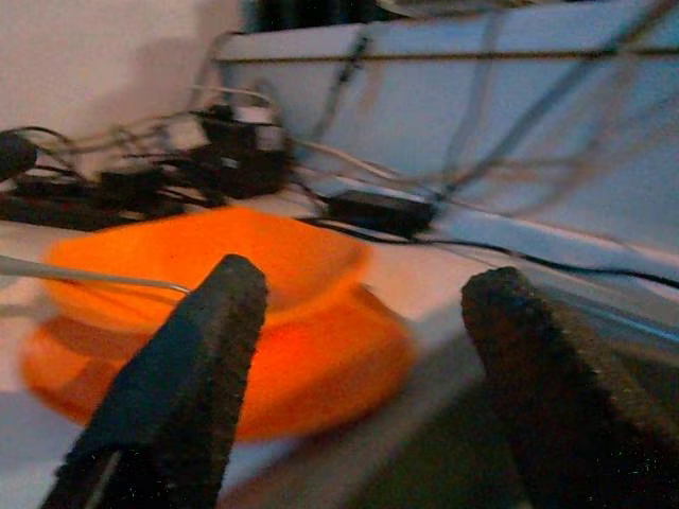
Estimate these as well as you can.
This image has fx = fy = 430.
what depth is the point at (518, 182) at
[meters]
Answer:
About 0.440 m
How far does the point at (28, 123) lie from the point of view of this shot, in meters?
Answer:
About 0.612 m
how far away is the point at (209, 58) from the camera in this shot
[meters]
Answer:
About 0.749 m
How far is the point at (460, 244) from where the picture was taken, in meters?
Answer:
About 0.463 m
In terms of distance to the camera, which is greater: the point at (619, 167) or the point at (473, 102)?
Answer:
The point at (473, 102)
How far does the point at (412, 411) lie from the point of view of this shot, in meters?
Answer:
About 0.235 m
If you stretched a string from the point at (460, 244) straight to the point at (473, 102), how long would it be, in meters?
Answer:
About 0.151 m
